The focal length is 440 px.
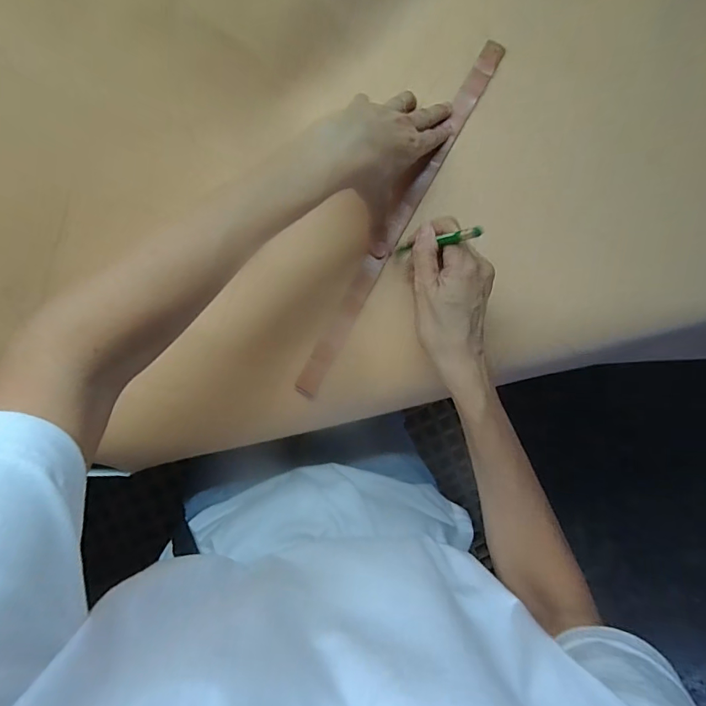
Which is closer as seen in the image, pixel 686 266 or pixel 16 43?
pixel 16 43

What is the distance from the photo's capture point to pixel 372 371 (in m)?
0.400

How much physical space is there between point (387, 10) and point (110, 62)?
9.77 inches

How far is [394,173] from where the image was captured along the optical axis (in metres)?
0.336

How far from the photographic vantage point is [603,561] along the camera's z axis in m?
1.324

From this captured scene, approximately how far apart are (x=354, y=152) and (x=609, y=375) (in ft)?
4.242

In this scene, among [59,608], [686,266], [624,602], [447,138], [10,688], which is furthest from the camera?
[624,602]

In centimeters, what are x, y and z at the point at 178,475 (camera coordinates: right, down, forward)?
(-42.6, 29.8, 107.3)

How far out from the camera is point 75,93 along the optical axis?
0.328 m

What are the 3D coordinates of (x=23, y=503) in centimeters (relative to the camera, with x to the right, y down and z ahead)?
(-13.2, 6.0, 17.6)

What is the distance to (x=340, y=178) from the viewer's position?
0.958ft

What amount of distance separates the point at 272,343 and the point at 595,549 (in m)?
1.370

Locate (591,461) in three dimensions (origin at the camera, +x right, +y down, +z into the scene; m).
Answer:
(0.721, 0.329, 1.330)

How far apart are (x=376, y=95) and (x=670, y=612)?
1.661 metres

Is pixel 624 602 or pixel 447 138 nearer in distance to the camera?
pixel 447 138

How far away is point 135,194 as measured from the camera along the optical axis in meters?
0.368

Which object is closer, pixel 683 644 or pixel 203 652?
pixel 203 652

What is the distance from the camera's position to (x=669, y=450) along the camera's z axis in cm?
133.2

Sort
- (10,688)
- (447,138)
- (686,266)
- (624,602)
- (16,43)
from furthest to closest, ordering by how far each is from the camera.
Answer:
(624,602)
(686,266)
(447,138)
(16,43)
(10,688)

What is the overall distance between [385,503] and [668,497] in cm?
132.4

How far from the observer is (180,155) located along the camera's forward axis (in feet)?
1.232

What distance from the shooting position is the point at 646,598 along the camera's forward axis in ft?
4.353

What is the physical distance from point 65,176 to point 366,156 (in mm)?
237
